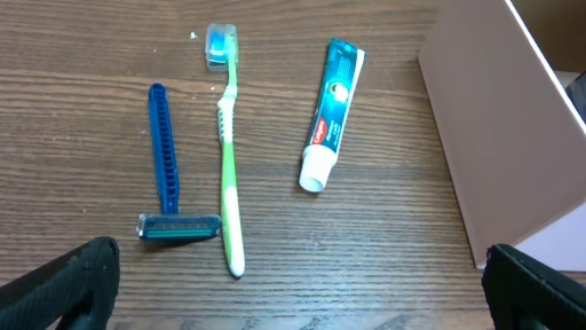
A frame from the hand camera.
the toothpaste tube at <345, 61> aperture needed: 20 mm
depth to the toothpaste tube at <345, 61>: 293 mm
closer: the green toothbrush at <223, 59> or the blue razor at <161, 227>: The blue razor
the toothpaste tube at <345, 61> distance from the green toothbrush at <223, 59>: 93 mm
